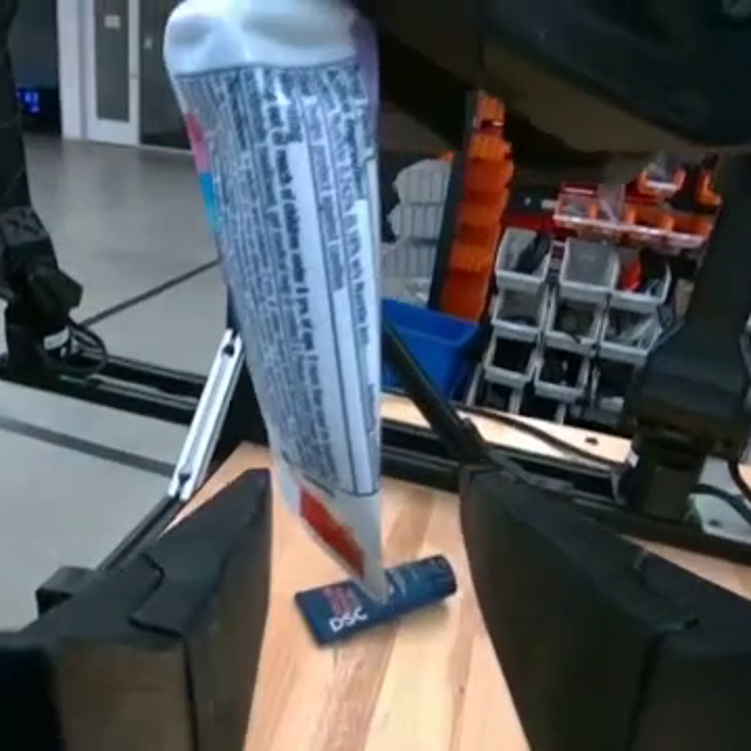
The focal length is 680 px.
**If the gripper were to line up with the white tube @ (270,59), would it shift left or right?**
Left.

